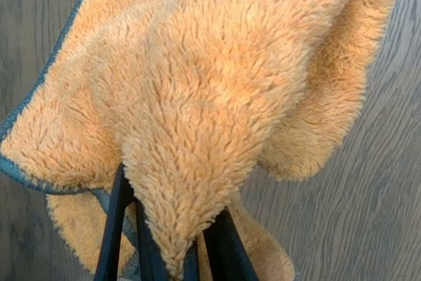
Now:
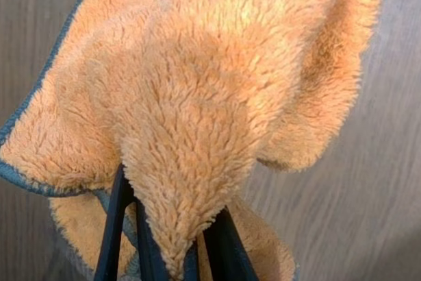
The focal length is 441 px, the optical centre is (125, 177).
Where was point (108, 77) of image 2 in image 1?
moved
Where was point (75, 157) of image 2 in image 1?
moved
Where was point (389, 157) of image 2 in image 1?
out of view
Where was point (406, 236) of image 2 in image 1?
out of view
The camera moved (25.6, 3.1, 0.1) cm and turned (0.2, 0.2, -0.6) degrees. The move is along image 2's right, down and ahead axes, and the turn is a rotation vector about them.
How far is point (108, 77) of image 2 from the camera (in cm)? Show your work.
In image 1: it moved, so can't triangulate
Depth by eye ≈ 11.4 cm
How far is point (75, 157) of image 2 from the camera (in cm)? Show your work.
In image 1: it moved, so can't triangulate
Depth by eye ≈ 13.1 cm
